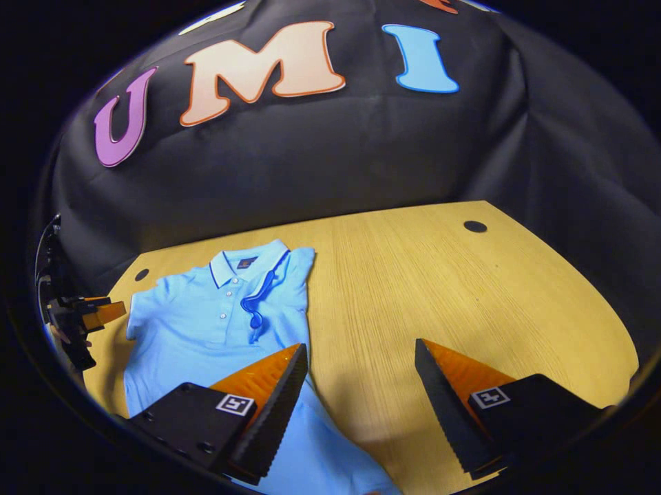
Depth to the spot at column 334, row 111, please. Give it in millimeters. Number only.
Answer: 377
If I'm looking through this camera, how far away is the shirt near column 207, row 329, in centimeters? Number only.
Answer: 27.5
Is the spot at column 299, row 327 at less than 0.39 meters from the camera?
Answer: yep
